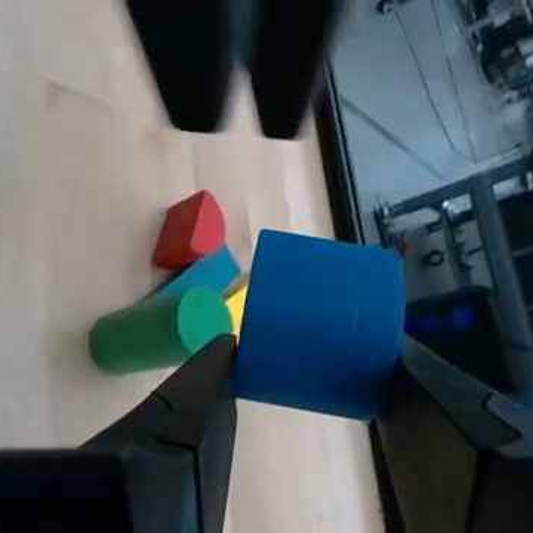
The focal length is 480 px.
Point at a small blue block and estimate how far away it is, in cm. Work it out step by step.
Location: (322, 323)
Endpoints: (310, 409), (338, 241)
Size in the image = sqrt((338 - 310)^2 + (409 - 241)^2) = 170 px
Actual size: about 3.4 cm
Distance from the camera = focal length * actual size / size in the image = 480 * 3.4 / 170 = 9.6 cm
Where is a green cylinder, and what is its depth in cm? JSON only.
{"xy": [151, 333], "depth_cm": 18.7}
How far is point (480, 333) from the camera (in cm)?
218.7
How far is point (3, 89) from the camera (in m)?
0.211
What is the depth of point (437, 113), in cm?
408.7
